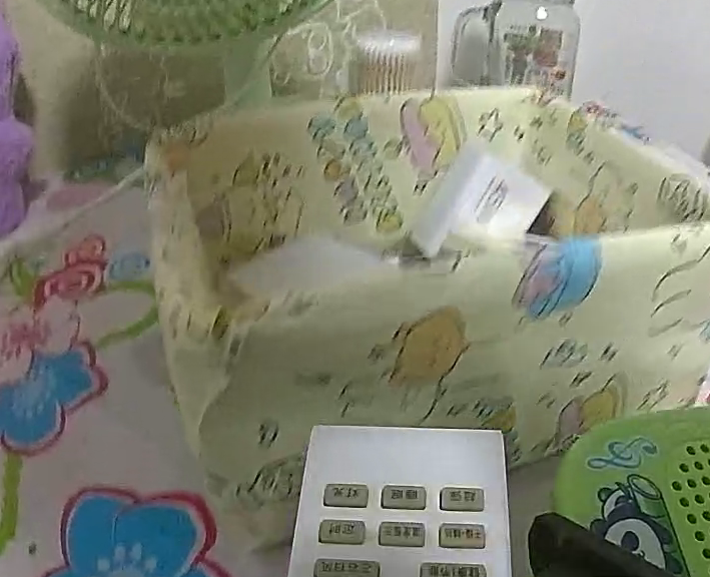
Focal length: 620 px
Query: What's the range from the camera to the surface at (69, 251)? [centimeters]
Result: 38.1cm.
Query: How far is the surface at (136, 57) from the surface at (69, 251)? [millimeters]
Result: 213mm.
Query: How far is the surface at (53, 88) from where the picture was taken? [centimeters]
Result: 48.0cm.
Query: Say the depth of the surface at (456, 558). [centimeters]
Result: 10.6cm.
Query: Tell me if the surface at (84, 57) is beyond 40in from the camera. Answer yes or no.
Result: No.
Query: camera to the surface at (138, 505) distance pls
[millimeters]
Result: 212mm.
